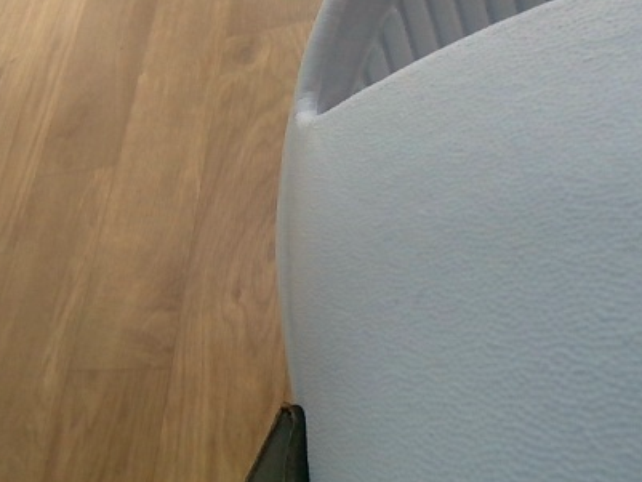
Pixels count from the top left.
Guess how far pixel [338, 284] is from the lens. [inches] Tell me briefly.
The camera sees pixel [338, 284] at a depth of 3.0 in.
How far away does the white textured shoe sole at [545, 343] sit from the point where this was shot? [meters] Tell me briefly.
The camera sees the white textured shoe sole at [545, 343] at a depth of 0.061 m.
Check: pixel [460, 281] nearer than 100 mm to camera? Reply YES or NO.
YES
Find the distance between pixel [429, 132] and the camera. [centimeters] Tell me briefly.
Pixel [429, 132] appears at a camera distance of 7.1 cm.
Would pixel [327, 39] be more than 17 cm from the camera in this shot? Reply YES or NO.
NO
